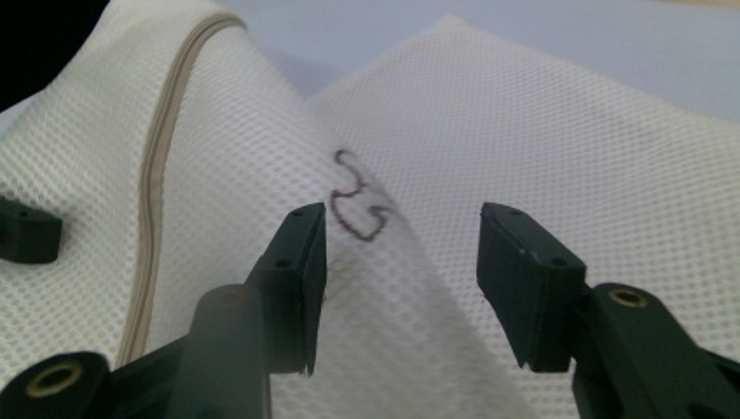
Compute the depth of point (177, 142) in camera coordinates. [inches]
7.1 in
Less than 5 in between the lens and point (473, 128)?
nope
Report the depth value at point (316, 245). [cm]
9.2 cm
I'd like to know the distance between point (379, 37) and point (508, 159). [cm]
17.6 cm
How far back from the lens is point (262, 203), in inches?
5.8 in
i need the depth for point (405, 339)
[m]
0.104 m
